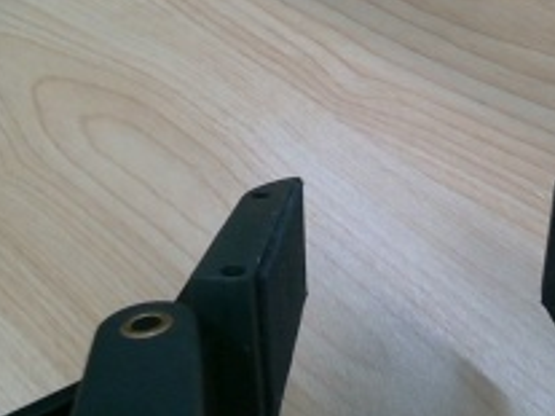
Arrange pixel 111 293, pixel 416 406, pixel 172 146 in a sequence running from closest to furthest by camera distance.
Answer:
1. pixel 416 406
2. pixel 111 293
3. pixel 172 146

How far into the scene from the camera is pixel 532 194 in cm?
14.3

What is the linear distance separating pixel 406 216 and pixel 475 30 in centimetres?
7.8

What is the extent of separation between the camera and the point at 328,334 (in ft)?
0.414

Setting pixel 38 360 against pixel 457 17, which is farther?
pixel 457 17

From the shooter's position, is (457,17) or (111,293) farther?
(457,17)

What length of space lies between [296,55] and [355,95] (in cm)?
2.4

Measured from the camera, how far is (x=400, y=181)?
14.8 cm

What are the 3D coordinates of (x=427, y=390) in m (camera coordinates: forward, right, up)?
(0.117, 0.031, -0.038)

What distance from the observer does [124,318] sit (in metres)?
0.074

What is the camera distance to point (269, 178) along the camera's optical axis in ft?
0.498

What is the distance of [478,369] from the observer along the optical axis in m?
0.118

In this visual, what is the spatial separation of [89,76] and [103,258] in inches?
2.44

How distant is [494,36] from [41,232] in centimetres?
14.2

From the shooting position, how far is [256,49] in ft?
0.591

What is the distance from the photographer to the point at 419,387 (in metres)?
0.118

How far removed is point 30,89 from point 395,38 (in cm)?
10.7

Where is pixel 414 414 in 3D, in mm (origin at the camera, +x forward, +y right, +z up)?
(115, 28, -42)

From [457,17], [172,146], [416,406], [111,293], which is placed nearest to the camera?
[416,406]

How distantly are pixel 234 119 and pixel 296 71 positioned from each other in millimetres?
25

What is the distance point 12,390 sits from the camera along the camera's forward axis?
4.95 inches

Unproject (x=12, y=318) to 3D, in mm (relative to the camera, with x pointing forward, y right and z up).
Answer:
(135, -55, -23)

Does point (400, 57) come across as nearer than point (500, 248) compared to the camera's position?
No
